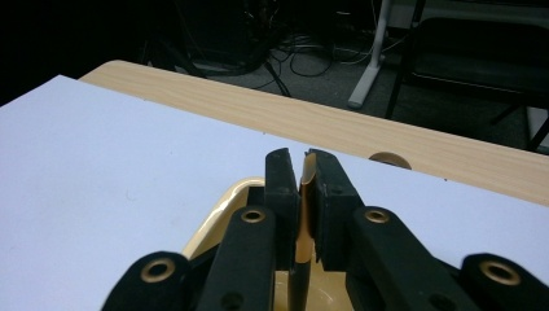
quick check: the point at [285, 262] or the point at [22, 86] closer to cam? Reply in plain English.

The point at [285, 262] sits closer.

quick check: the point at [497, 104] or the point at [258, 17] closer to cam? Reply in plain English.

The point at [497, 104] sits closer.

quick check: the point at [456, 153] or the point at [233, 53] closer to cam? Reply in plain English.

The point at [456, 153] sits closer.

